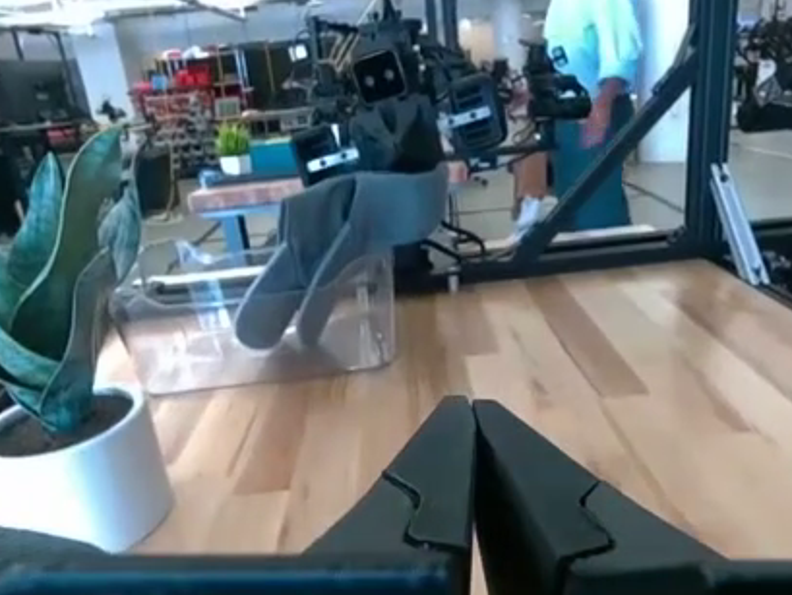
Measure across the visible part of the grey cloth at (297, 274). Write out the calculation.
True size ≈ 20.2 cm
Endpoints: (236, 334), (402, 174)
Size in pixels = √((402 − 236)² + (334 − 174)²) = 231 px
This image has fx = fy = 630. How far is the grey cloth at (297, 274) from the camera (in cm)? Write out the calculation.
Distance from the camera = focal length × true size / size in pixels = 630 × 20.2 / 231 = 55.1 cm
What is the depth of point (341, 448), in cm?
45.7
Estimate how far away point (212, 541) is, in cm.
37.5
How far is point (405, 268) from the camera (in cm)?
76.9
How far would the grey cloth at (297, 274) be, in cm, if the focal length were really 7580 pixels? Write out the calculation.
Distance from the camera = focal length × true size / size in pixels = 7580 × 20.2 / 231 = 662.8 cm
